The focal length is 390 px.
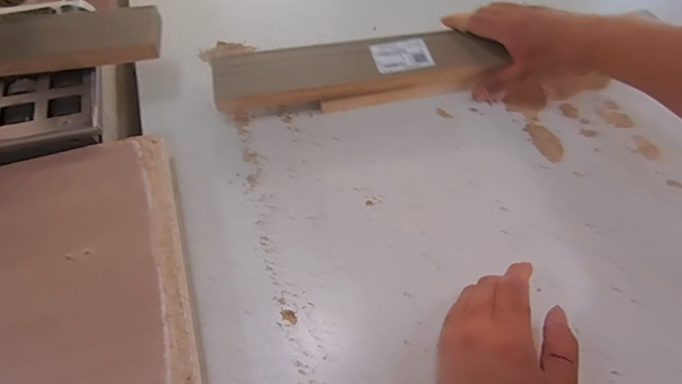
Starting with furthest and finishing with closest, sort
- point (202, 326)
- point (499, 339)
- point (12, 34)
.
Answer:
point (12, 34), point (202, 326), point (499, 339)

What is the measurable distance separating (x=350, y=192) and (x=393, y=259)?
7.6cm

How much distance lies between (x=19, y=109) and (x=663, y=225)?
0.599 meters

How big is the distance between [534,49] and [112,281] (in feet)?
1.431

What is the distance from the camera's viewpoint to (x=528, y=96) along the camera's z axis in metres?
0.444

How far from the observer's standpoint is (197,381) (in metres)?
0.272

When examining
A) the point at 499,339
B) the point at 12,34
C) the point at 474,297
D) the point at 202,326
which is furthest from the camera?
the point at 12,34

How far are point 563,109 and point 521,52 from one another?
0.090 metres

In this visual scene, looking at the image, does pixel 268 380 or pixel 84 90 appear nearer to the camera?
pixel 268 380

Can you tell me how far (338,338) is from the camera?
316 mm

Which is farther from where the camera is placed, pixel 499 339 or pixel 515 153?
pixel 515 153

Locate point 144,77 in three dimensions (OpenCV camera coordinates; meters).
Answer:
(-0.214, -0.124, 0.435)

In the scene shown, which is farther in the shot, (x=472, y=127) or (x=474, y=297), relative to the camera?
(x=472, y=127)

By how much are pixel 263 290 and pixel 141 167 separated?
5.79 inches

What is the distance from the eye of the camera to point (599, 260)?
1.149ft

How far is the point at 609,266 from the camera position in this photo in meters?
0.348

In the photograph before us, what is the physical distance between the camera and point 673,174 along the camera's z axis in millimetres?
393

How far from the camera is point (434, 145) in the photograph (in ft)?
1.338

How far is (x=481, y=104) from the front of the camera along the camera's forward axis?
432mm

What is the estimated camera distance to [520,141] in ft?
1.358

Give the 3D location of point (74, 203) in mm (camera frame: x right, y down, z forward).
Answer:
(-217, 9, 325)

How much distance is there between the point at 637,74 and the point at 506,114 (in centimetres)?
12.0

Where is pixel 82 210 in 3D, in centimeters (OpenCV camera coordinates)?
(-20.9, 1.5, 32.2)
